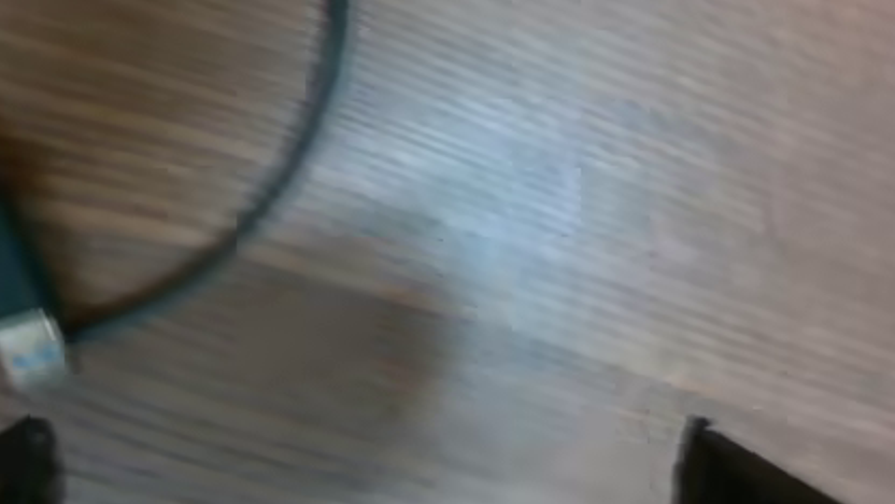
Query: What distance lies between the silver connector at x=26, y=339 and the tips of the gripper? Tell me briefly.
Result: Approximately 3.2 in.
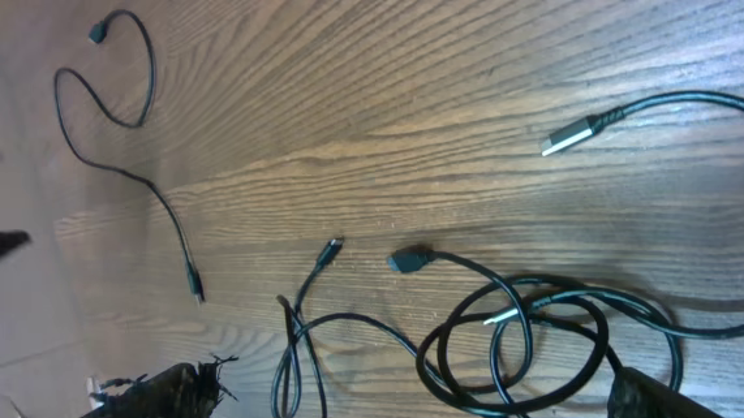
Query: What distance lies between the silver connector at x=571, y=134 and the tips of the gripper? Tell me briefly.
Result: Approximately 6.7 in.
